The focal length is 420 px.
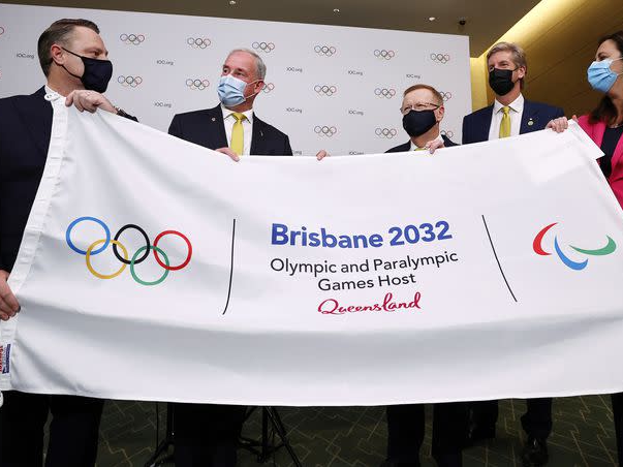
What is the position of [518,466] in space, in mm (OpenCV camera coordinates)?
(1038, 1171, 2080)

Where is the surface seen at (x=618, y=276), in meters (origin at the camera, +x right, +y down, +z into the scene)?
(0.98, 0.14, 1.32)

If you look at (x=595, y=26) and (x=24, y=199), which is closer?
(x=24, y=199)

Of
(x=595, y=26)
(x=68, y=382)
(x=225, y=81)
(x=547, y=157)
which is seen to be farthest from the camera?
(x=595, y=26)

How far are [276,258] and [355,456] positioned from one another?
1.47 meters

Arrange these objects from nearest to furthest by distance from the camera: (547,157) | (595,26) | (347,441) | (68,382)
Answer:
(68,382) < (547,157) < (347,441) < (595,26)

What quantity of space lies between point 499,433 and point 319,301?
1.89 metres

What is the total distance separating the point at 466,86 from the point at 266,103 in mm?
1897

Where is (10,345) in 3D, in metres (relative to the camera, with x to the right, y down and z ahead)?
(-0.87, 0.33, 1.22)

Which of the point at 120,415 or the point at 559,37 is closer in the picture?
the point at 120,415

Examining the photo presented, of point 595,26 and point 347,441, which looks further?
point 595,26

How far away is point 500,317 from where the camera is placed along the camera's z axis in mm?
1274

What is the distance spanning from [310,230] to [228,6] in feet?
15.1

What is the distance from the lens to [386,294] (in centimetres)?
130

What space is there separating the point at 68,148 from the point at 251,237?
25.3 inches

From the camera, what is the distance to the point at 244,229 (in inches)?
53.9

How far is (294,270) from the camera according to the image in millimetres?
1335

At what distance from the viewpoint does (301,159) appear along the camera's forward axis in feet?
4.85

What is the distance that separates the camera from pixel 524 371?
126 cm

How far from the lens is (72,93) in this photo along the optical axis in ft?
4.50

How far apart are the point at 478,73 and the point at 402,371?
6.73 m

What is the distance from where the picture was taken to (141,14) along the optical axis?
3565 millimetres

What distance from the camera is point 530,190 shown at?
142cm
